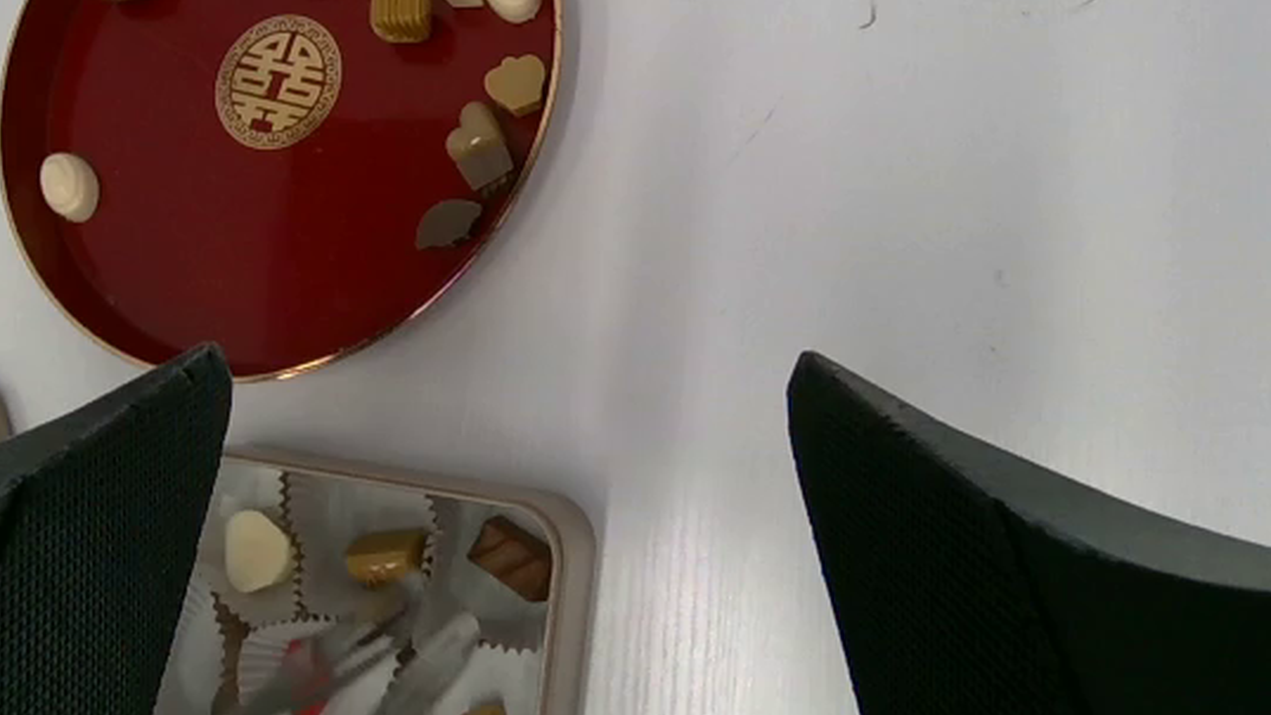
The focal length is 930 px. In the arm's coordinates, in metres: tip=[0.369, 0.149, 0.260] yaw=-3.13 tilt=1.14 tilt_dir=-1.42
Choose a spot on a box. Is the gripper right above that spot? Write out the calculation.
Box: pixel (571, 640)
Going straight down, the gripper lands at: (689, 444)
Error right in the picture ≈ -0.045 m
Error up in the picture ≈ -0.075 m
Picture right, in the arm's axes = (cos(yaw), sin(yaw)) = (cos(-3.13), sin(-3.13)) = (-1.000, -0.012)
Picture up, in the arm's axes = (-sin(yaw), cos(yaw)) = (0.012, -1.000)
Move = error right × picture right + error up × picture up = -0.045 × (-1.000, -0.012) + (-0.075) × (0.012, -1.000) = (0.044, 0.076) m
New position = tip + move = (0.369, 0.149) + (0.044, 0.076) = (0.413, 0.225) m
Distance to move = √(0.044² + 0.076²) = 0.088 m
Lined up (within 0.02 m)? 0.088 ≥ 0.02, so no
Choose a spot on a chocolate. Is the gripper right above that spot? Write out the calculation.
Chocolate: pixel (394, 13)
Going straight down, the gripper lands at: (689, 444)
Error right in the picture ≈ -0.123 m
Error up in the picture ≈ 0.192 m
Picture right, in the arm's axes = (cos(yaw), sin(yaw)) = (cos(-3.13), sin(-3.13)) = (-1.000, -0.012)
Picture up, in the arm's axes = (-sin(yaw), cos(yaw)) = (0.012, -1.000)
Move = error right × picture right + error up × picture up = -0.123 × (-1.000, -0.012) + 0.192 × (0.012, -1.000) = (0.125, -0.191) m
New position = tip + move = (0.369, 0.149) + (0.125, -0.191) = (0.494, -0.042) m
Distance to move = √(0.125² + (-0.191)²) = 0.228 m
Lined up (within 0.02 m)? 0.228 ≥ 0.02, so no
